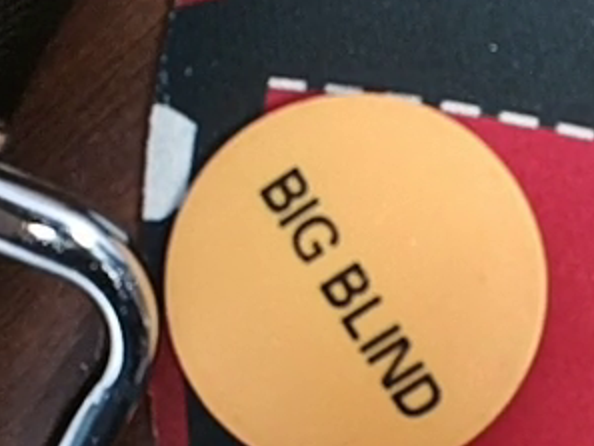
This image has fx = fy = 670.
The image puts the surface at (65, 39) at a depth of 9.7 cm.
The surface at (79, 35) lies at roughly 9.7 cm from the camera.
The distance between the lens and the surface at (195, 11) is 9.1 cm.
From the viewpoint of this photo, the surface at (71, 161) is 9.7 cm away.
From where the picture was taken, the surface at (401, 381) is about 8.0 cm away.
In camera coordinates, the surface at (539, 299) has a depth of 7.8 cm.
